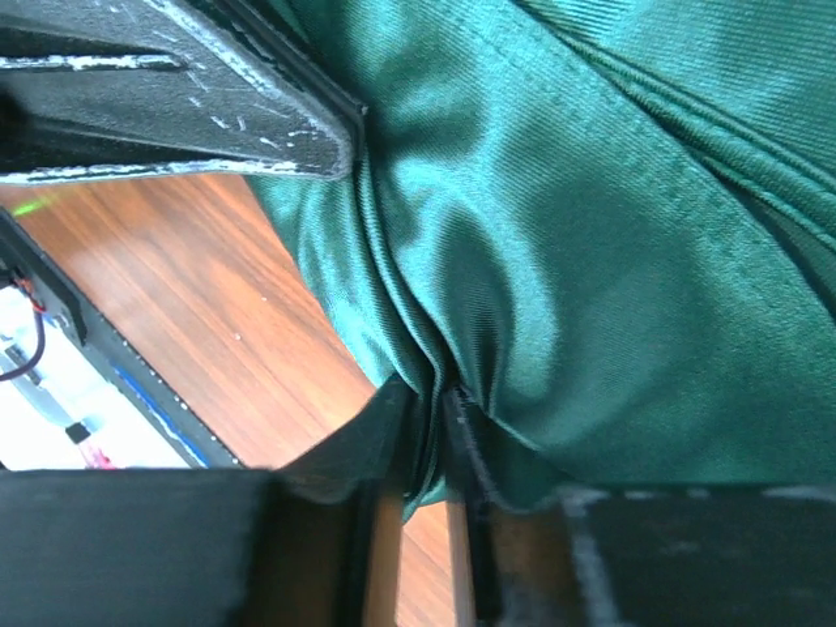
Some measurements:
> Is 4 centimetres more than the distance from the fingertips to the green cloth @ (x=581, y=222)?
no
